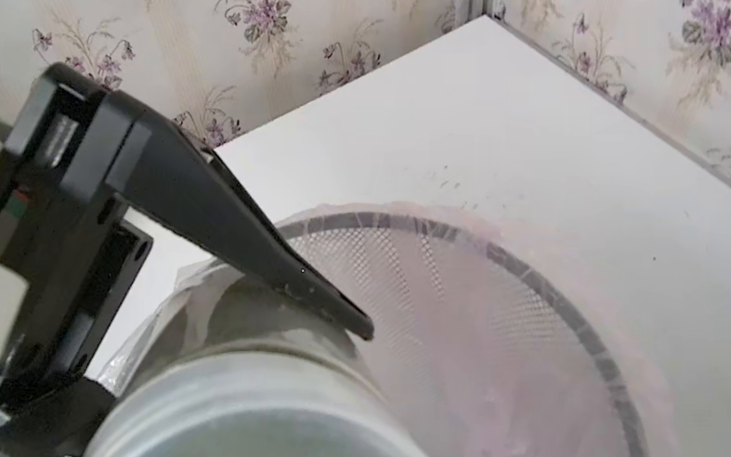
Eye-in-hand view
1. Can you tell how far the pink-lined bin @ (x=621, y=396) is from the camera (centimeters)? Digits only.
27.6
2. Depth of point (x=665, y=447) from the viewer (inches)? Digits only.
10.5
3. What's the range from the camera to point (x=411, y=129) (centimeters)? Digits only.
78.7
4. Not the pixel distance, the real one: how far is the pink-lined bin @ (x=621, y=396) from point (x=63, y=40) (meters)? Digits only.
0.625
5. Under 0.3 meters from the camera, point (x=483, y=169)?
No.
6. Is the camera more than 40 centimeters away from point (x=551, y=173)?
Yes.
